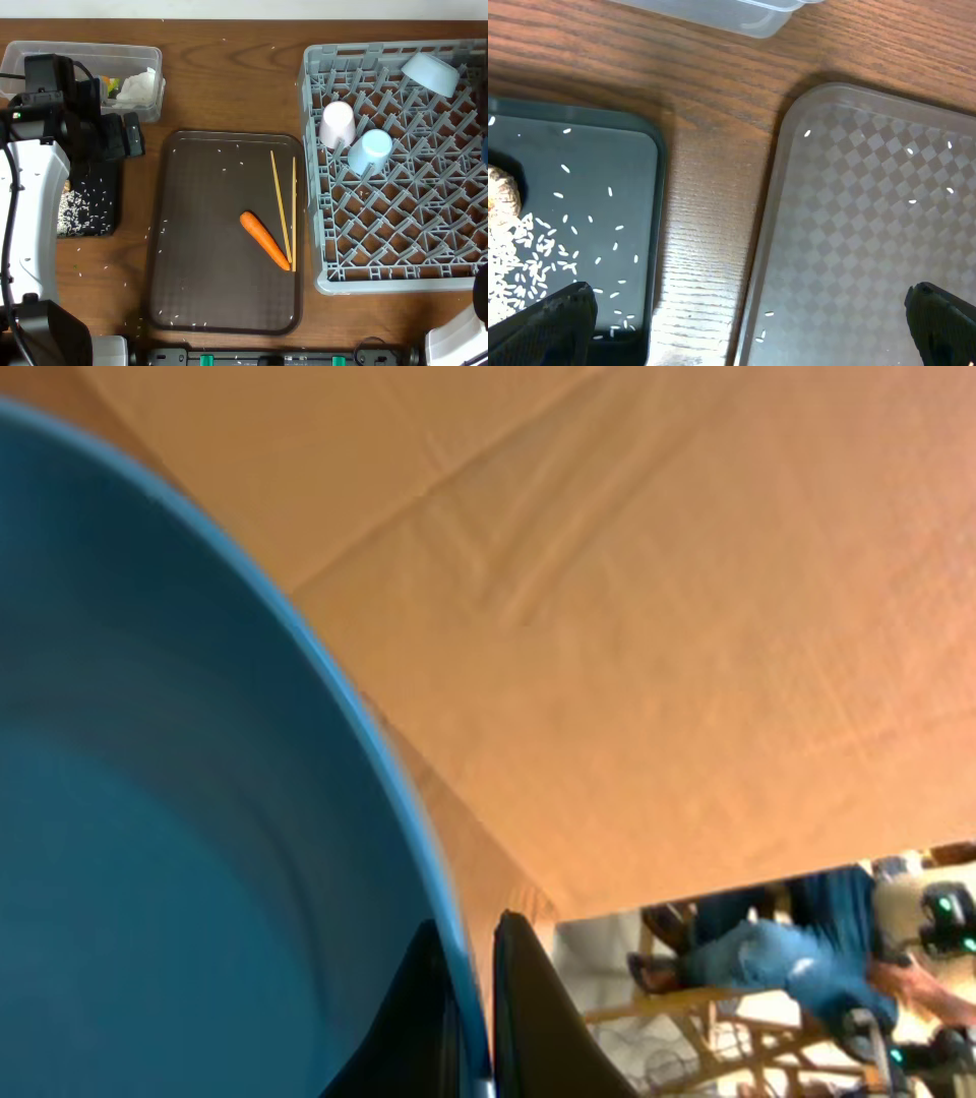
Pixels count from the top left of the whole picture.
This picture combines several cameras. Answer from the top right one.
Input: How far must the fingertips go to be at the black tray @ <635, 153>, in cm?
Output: ~18.8 centimetres
